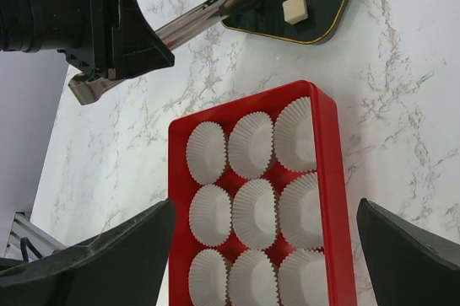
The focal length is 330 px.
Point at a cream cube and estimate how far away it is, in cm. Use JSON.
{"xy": [295, 8], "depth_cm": 39.0}
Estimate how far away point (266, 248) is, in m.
0.355
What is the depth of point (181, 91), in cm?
50.7
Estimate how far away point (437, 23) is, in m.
0.322
